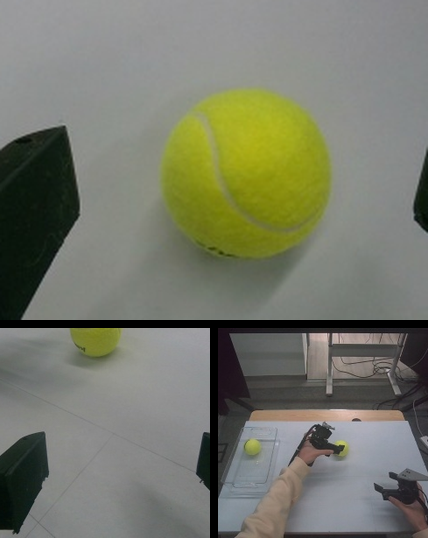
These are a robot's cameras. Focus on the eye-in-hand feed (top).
Camera-to-ball at [246, 174] range?
Answer:
I'd say 12.3cm.
How wide do my fingers need to spread to hold the ball at [246, 174]?
Answer:
6.2cm or so.
